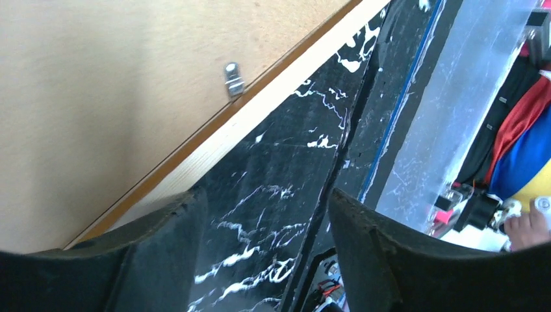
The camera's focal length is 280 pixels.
Query: Give me the range from the camera to the spot at (545, 146). I need it in m.
Result: approx. 0.716 m
Query: Give me the range from the camera to the spot at (543, 171). I need it in m.
Result: approx. 0.706 m
Query: Give me the range from the camera to the spot at (323, 41). I need it in m.
Result: approx. 0.173 m
Query: Give me the range from the camera to the spot at (154, 282). I need it in m.
Result: approx. 0.082 m
Query: Give me the range from the camera to the spot at (255, 194). I need it in m.
Result: approx. 0.201 m
Query: Give me the range from the camera to the spot at (457, 211). I need it in m.
Result: approx. 0.802 m
